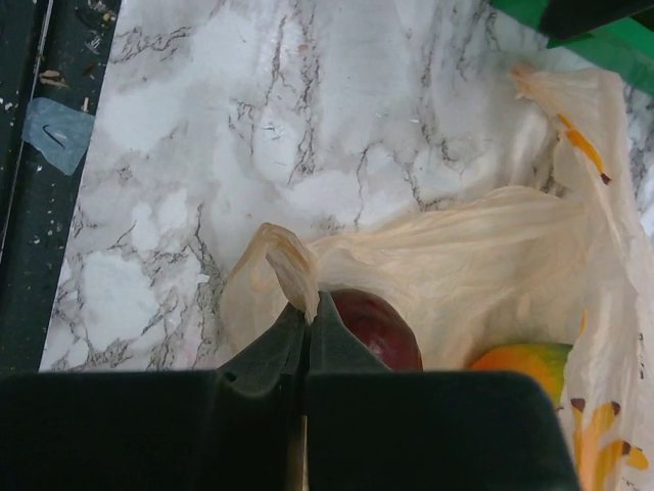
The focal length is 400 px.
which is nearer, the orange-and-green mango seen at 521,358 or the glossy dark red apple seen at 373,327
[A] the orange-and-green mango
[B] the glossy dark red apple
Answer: B
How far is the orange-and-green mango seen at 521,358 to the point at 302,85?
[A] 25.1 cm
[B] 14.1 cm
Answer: A
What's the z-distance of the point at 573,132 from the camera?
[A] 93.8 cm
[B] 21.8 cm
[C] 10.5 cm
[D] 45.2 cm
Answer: B
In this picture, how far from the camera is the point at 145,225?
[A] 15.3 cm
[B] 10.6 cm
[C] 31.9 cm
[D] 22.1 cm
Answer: D
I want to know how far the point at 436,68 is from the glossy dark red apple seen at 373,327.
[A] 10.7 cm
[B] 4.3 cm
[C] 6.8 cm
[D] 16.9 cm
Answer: D
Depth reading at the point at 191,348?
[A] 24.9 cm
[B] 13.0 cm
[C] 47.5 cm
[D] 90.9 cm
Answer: A
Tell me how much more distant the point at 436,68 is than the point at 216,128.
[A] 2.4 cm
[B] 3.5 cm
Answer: B
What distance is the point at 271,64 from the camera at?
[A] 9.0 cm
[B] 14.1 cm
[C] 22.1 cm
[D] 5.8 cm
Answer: C
